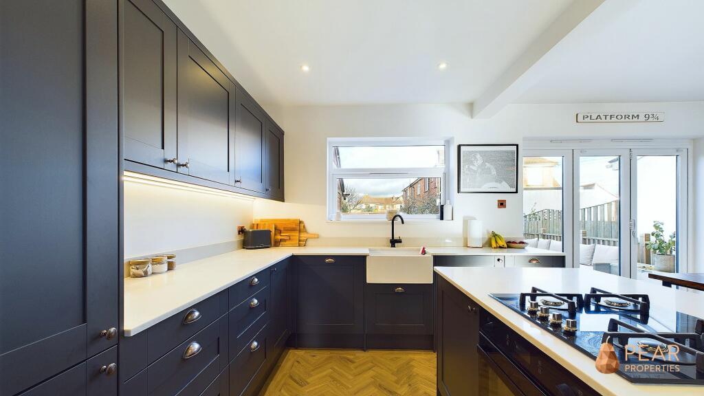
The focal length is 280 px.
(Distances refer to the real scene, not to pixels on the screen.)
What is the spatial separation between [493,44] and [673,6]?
990 millimetres

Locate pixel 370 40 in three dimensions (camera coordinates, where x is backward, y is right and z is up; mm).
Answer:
(-2021, 137, 1141)

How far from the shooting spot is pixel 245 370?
1.67m

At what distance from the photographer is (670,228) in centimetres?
336

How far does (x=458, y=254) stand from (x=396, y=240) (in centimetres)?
71

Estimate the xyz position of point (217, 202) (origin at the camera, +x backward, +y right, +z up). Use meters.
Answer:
(-2.41, -1.17, -0.04)

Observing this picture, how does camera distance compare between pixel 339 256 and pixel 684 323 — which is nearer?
pixel 684 323

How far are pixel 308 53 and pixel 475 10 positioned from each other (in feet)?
3.97

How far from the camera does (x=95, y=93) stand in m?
0.76

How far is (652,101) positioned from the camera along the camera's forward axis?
127 inches

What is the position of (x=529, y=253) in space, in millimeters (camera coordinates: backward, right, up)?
(-2738, 1742, -545)

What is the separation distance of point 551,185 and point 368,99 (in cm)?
251

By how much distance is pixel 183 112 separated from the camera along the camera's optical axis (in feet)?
4.60

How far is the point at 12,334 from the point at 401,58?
245 cm

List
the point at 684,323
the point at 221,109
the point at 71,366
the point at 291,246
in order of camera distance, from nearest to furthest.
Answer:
1. the point at 71,366
2. the point at 684,323
3. the point at 221,109
4. the point at 291,246

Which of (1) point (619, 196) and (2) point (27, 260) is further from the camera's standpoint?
(1) point (619, 196)

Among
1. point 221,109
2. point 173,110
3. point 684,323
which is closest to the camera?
point 684,323

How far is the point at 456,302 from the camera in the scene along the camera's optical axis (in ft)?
4.79

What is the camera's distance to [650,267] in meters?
3.37

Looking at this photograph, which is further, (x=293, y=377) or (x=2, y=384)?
(x=293, y=377)

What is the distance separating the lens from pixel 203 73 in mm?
1591

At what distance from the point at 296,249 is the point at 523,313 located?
219 centimetres

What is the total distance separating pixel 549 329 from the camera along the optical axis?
0.79 m
